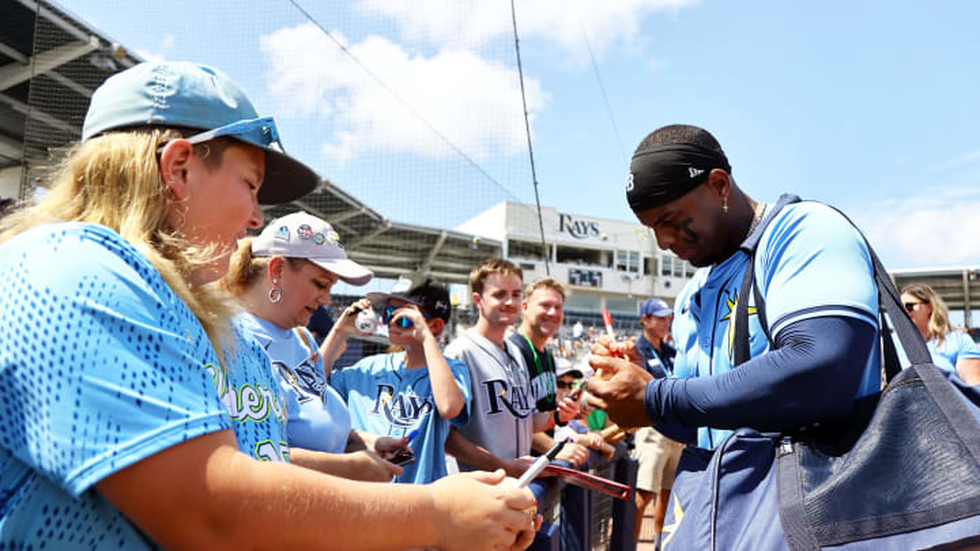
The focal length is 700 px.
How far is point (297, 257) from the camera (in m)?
1.66
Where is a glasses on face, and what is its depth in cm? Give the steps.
Position in the image: (244, 132)
Edges: (157, 150), (278, 131)
Apparent size = √((278 − 157)² + (150 − 131)²) = 122 px
Actual size ≈ 15.1 cm
Depth = focal length × actual size / apparent size = 700 × 15.1 / 122 = 86.6 cm
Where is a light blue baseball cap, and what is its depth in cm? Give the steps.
Position in the image: (202, 113)
Edges: (106, 80), (319, 178)
Apparent size = √((319 − 106)² + (178 − 80)²) = 234 px
Actual size ≈ 27.6 cm
Depth = focal length × actual size / apparent size = 700 × 27.6 / 234 = 82.6 cm
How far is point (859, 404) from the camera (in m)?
0.98
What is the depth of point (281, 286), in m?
1.62
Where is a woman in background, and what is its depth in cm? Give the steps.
Position in the image: (294, 351)
Edges: (272, 221), (346, 476)
Apparent size = √((346 − 272)² + (476 − 221)²) = 266 px
Actual size ≈ 61.5 cm
Depth = focal length × actual size / apparent size = 700 × 61.5 / 266 = 161.8 cm
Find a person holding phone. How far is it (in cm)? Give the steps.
Position in the image: (411, 381)
Edges: (409, 291), (411, 482)
Apparent size = √((411 − 409)² + (482 − 291)²) = 191 px
Actual size ≈ 55.2 cm
Depth = focal length × actual size / apparent size = 700 × 55.2 / 191 = 202.3 cm
